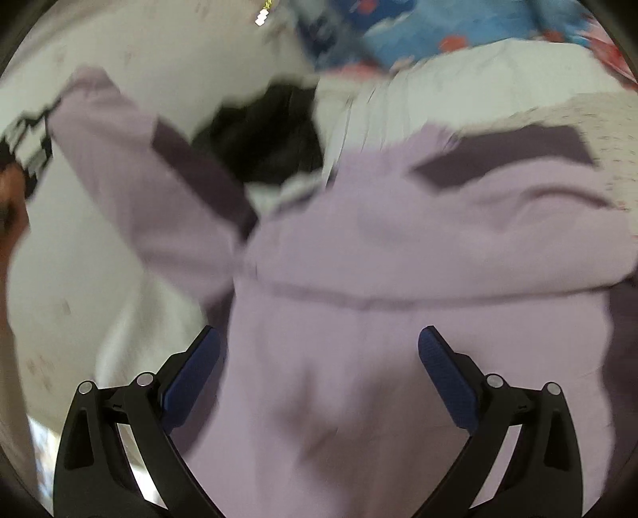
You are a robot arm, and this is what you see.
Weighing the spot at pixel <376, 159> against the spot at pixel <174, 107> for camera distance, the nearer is the spot at pixel <376, 159>.
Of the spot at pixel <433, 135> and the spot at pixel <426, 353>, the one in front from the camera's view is the spot at pixel <426, 353>.
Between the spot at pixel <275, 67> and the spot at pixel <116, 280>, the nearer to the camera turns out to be the spot at pixel <116, 280>.
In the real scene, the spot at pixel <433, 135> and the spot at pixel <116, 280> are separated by 0.832m, point to point.
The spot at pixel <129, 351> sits 0.325m from the camera.
